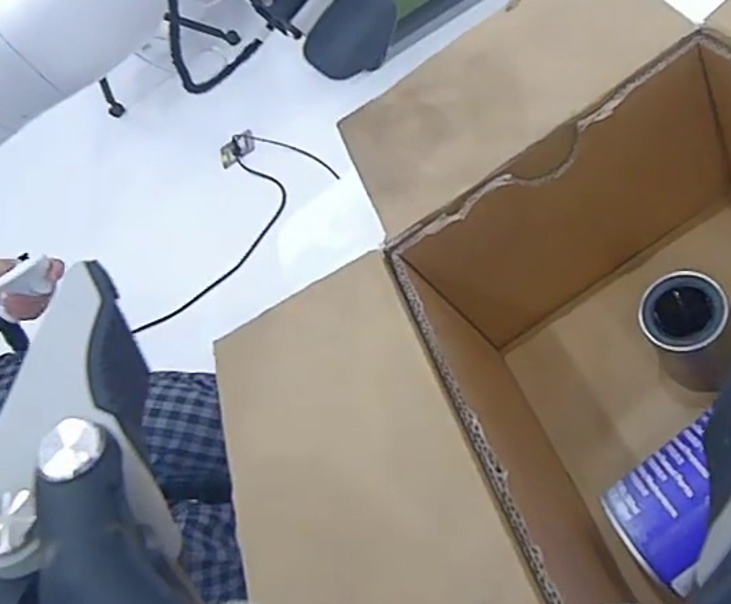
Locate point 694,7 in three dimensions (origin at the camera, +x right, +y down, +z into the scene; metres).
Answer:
(0.302, -0.273, 0.549)

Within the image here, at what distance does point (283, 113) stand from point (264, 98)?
0.443ft

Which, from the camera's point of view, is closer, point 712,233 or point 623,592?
point 623,592

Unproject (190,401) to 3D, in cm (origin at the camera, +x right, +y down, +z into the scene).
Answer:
(-22.0, 12.2, 87.8)

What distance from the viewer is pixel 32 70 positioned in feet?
1.46

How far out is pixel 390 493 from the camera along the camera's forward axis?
1.059 feet

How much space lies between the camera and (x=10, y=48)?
433mm

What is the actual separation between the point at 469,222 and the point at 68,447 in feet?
1.09

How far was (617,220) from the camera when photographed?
435 mm

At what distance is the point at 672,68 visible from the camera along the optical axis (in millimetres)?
351

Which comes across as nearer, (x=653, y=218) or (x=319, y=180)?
(x=653, y=218)

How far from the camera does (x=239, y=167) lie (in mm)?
1916

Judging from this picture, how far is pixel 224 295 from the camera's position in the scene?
1.67 m

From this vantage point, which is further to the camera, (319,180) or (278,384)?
(319,180)

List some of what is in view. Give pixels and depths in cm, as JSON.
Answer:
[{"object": "cylinder", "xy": [689, 321], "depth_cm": 38.1}]

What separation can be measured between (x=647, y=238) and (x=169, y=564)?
445mm

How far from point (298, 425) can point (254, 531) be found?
5.5 centimetres

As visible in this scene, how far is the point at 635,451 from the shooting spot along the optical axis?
1.368 ft
